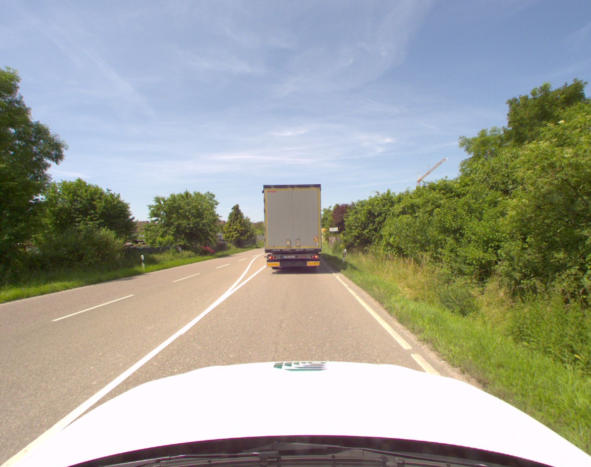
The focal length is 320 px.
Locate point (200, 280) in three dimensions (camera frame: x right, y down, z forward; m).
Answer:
(-3.75, 1.84, 12.80)

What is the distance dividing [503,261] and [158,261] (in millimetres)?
21787

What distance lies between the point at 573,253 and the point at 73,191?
22.9m

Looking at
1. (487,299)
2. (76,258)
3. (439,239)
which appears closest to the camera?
(487,299)

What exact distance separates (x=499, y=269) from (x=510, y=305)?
103 inches

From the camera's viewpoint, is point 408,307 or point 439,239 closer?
point 408,307

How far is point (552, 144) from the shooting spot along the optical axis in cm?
717

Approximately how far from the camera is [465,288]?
7.66m

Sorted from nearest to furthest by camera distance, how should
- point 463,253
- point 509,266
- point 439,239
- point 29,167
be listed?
point 509,266 → point 463,253 → point 439,239 → point 29,167

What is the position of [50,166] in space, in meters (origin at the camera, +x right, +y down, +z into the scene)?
(-11.89, -3.18, 15.69)

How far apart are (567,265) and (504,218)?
1.41 metres

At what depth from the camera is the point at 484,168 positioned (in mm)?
13041

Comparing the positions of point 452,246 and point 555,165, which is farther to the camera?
point 452,246

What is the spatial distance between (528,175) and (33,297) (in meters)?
14.0

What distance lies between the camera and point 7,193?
12920mm

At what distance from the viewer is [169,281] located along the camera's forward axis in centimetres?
1266

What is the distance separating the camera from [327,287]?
33.4 feet

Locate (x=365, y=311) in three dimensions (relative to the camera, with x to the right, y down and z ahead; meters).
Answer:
(1.45, 1.60, 6.63)

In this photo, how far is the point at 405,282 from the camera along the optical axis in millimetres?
10111

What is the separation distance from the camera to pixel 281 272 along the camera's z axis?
14.7 m

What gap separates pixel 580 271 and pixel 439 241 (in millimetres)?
5370

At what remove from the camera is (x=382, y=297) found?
25.0ft

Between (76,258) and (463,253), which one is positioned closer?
(463,253)
